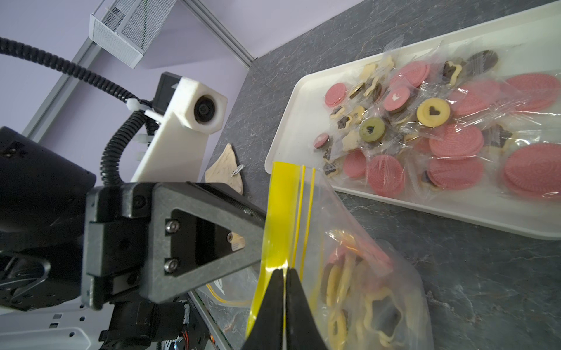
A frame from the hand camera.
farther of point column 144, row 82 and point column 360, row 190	Point column 144, row 82
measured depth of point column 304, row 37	0.569 m
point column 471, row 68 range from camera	0.217 m
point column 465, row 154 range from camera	0.194 m
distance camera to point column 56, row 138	0.483 m
